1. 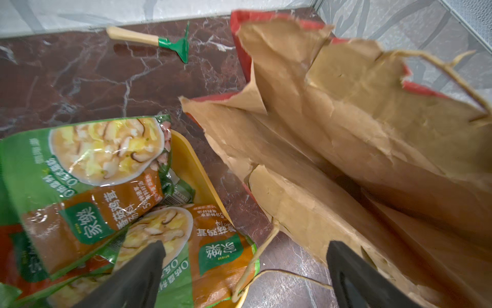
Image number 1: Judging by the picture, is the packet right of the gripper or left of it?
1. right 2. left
2
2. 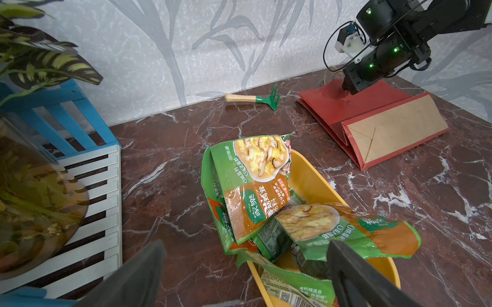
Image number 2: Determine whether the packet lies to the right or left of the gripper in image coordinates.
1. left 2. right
2
